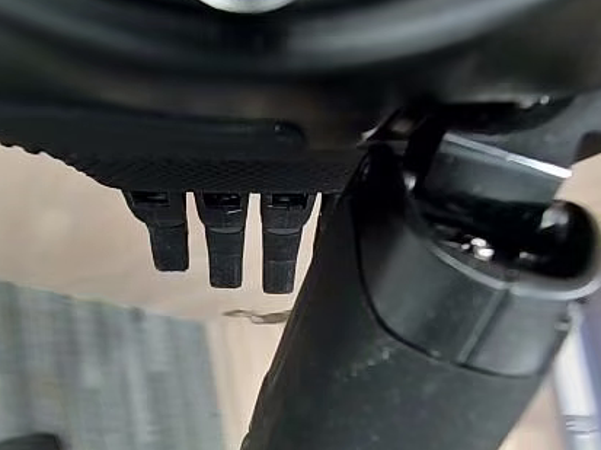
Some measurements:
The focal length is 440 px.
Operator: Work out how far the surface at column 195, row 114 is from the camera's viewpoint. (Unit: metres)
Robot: 0.057
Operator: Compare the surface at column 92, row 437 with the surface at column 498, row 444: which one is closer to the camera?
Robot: surface at column 498, row 444
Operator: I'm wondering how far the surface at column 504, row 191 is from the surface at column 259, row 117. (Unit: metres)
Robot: 0.035
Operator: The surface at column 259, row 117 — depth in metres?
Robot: 0.059
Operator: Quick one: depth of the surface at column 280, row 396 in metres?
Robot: 0.070
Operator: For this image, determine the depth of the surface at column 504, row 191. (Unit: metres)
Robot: 0.063
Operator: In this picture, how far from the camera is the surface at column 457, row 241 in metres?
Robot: 0.066
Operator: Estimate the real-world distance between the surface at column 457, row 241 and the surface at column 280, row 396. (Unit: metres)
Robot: 0.037
